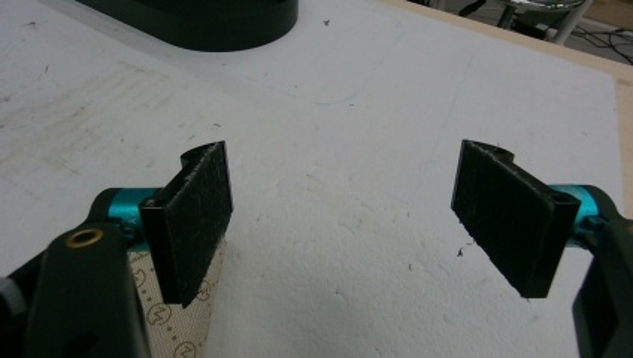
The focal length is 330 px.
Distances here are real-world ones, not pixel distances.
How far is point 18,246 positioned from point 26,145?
0.254ft

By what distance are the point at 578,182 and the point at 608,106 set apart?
4.25 inches

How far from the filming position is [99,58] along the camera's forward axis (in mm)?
268

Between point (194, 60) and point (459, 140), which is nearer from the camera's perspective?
point (459, 140)

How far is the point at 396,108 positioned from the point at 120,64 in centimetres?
22.6

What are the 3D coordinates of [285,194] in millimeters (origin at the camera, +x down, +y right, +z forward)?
(9, -18, 192)

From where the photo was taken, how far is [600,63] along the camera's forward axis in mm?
314

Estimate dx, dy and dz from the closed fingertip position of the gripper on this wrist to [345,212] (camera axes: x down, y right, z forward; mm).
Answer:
(13, 8, 75)

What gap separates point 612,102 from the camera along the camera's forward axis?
0.889 feet

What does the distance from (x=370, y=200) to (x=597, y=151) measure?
0.583 ft

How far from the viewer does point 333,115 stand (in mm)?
239

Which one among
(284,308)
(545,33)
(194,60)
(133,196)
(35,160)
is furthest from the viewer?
(545,33)

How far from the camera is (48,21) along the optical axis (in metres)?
0.30

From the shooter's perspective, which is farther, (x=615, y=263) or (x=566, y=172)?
(x=566, y=172)

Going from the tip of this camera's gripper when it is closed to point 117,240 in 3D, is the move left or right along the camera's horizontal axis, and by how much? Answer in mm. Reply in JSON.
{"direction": "left", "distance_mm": 50}

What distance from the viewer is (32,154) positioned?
0.658 ft

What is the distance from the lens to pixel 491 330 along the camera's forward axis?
0.493 ft

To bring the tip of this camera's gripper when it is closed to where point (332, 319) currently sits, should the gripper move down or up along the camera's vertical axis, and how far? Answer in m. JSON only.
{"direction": "down", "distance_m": 0.059}

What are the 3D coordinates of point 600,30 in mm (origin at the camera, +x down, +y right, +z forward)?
(-860, 1653, 1874)

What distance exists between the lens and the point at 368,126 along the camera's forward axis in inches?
9.23

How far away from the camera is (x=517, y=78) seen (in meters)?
0.29

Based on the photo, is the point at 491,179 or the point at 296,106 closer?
the point at 491,179

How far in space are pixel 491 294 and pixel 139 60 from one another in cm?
30.3

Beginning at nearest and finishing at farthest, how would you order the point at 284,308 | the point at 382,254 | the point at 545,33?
the point at 284,308
the point at 382,254
the point at 545,33

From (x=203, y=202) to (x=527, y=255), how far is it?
85 mm

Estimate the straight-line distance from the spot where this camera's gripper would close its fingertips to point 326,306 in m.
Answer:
0.07

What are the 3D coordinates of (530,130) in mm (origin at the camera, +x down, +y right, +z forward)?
(-36, 161, 242)
